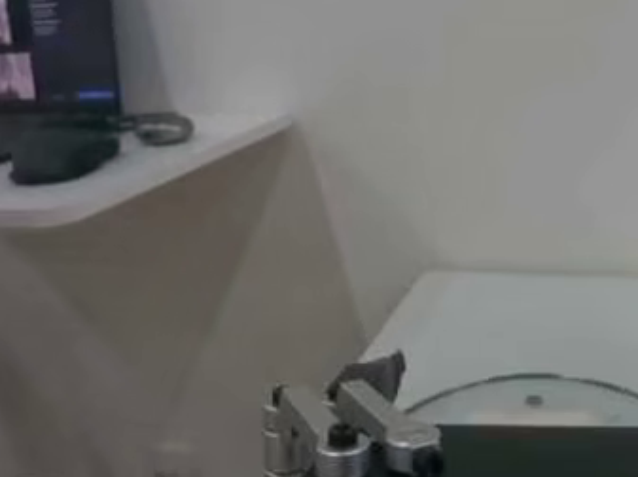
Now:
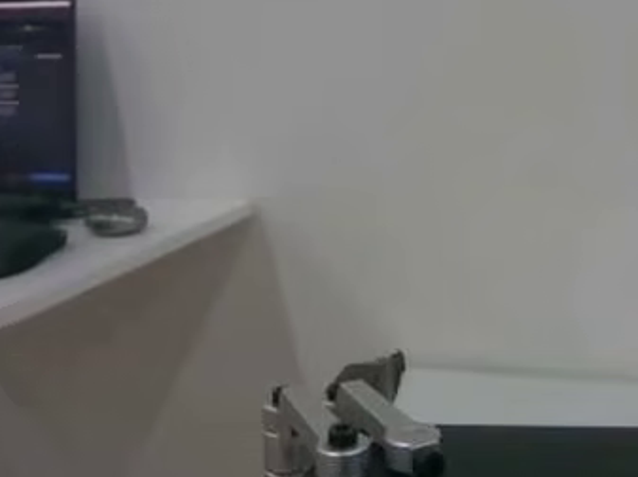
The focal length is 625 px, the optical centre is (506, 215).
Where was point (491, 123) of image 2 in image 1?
[526, 22]
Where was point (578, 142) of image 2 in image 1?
[615, 37]
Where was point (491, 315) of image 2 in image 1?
[530, 216]
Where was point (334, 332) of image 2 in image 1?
[377, 238]
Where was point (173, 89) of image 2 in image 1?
[206, 2]
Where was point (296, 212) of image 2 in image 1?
[334, 122]
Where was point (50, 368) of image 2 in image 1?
[111, 282]
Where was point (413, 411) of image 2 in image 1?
[458, 308]
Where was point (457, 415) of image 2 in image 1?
[501, 310]
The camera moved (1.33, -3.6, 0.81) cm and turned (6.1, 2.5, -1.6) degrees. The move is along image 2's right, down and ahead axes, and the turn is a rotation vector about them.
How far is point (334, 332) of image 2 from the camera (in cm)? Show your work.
Match in image 1: (377, 238)
Lens distortion: small
Corrected for the turn = (377, 238) rotated by (-6.1, -2.5, 1.6) degrees = (345, 302)
Shift in y = 302 − 332 = -30 px
Pixels from centre = 302 − 215 = 87 px
Depth = (focal length × move down − pixels from centre × move ahead) ÷ shift = (625 × (-3.6) − 87 × 0.81) ÷ (-30) = (-2250 − 70.47) ÷ (-30) = -2320.47 ÷ (-30) = 77.3 cm
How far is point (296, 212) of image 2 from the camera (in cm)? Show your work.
Match in image 1: (334, 122)
Lens distortion: small
Corrected for the turn = (334, 122) rotated by (-6.1, -2.5, 1.6) degrees = (308, 183)
Shift in y = 183 − 212 = -29 px
Pixels from centre = 183 − 215 = -32 px
Depth = (focal length × move down − pixels from centre × move ahead) ÷ shift = (625 × (-3.6) − (-32) × 0.81) ÷ (-29) = (-2250 − (-25.92)) ÷ (-29) = -2224.08 ÷ (-29) = 76.7 cm
